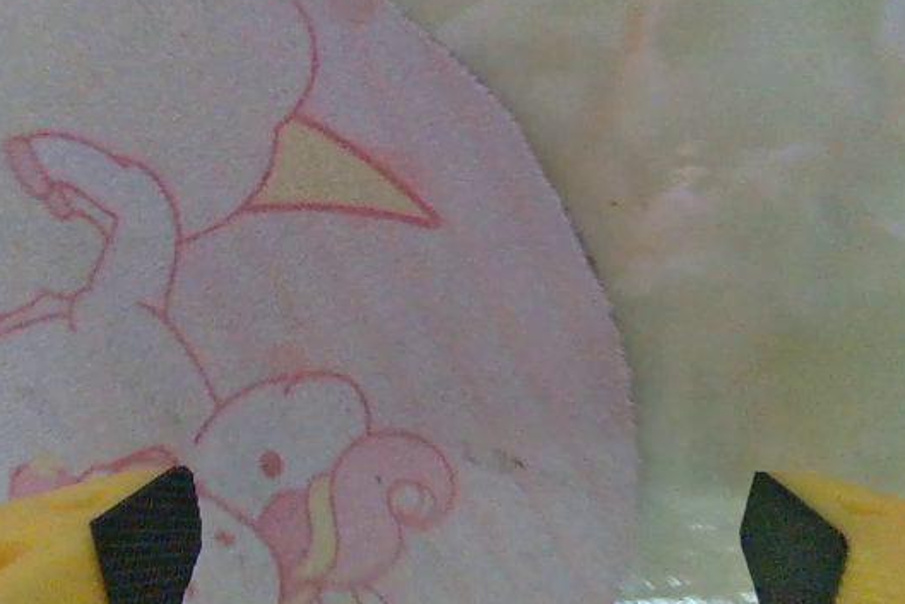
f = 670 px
Vertical end effector aim correction toward the cartoon coaster @ [238, 238] (wrist cam): up
the cartoon coaster @ [238, 238] depth value (centimetres): 9
sideways alignment to the cartoon coaster @ [238, 238] (centimetres): 3 to the left
